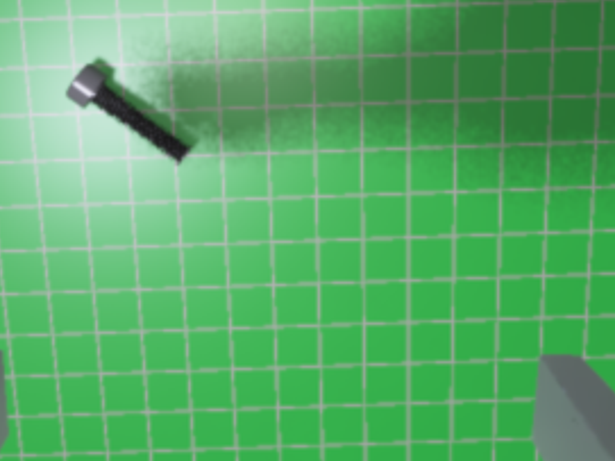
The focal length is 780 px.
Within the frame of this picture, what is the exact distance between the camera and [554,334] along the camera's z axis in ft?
0.87

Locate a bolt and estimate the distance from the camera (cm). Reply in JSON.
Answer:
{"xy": [123, 112], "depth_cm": 22.6}

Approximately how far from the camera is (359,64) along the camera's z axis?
9.19 inches

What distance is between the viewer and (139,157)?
0.24 metres

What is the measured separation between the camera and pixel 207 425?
0.27 m
